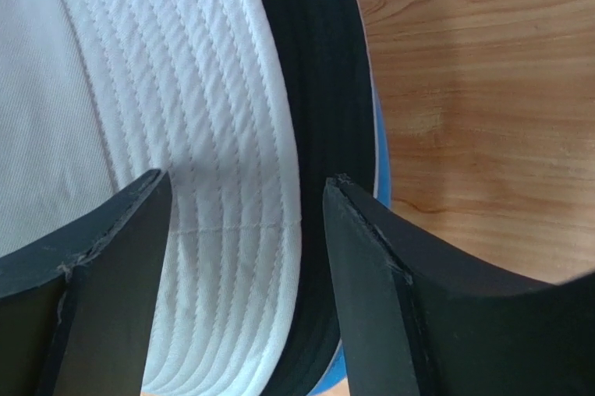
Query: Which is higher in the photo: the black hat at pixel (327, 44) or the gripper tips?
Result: The black hat at pixel (327, 44).
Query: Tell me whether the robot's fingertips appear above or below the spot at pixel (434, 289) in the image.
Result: Above.
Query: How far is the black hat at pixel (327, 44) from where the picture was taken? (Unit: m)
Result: 0.160 metres.
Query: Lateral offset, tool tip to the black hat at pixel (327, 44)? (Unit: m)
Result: Right by 0.027 metres.
